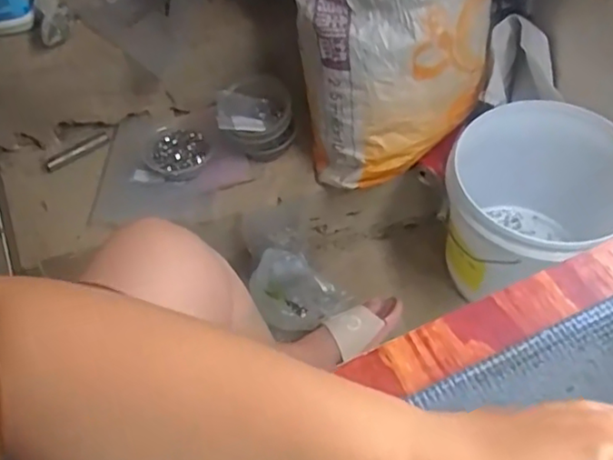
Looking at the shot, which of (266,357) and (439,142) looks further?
(439,142)

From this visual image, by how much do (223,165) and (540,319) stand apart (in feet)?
2.57

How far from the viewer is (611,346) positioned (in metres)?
0.35

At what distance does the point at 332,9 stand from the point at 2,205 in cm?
64.4

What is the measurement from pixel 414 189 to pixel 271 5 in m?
0.43

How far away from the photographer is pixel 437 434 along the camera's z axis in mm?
250

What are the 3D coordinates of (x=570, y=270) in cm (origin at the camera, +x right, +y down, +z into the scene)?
(16.1, 2.4, 38.5)

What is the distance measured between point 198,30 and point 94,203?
1.190ft

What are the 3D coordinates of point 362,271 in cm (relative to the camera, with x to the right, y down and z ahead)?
(10.3, 7.4, 114.0)

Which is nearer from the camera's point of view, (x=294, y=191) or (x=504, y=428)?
(x=504, y=428)

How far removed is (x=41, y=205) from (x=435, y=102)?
0.71 m

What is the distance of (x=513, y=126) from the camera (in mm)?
1008

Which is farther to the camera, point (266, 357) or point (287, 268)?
point (287, 268)

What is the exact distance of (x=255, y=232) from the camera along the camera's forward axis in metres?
1.08

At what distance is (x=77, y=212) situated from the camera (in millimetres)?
1114

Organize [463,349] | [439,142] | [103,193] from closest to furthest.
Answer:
[463,349]
[439,142]
[103,193]

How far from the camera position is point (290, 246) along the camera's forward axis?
106.7 centimetres

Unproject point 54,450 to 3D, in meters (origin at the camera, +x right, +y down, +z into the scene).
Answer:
(-0.116, 0.100, 0.284)

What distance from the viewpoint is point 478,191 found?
1.13 m

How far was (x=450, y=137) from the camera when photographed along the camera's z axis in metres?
1.00

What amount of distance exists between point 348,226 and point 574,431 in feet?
3.04

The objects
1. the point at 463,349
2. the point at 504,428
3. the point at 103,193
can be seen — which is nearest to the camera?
the point at 504,428

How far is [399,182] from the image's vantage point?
3.646 ft
